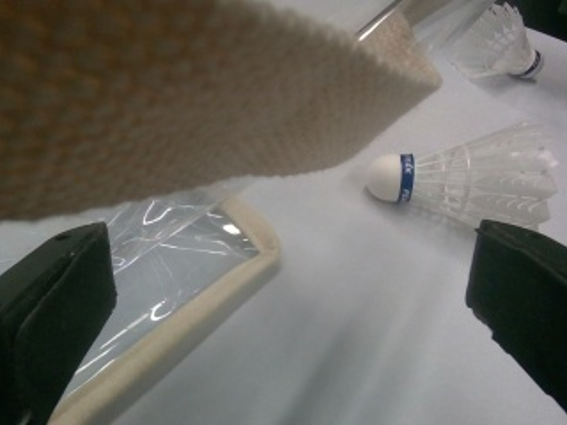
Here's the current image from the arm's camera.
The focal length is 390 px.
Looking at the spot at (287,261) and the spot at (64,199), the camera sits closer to the spot at (64,199).
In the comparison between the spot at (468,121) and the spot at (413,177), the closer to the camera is the spot at (413,177).
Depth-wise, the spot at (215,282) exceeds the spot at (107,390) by 4.2 centimeters.
